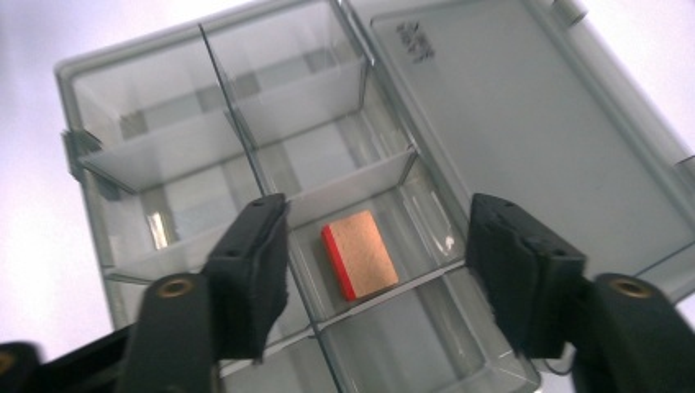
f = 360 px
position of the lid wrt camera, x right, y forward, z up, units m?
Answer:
(0.099, 0.188, 0.030)
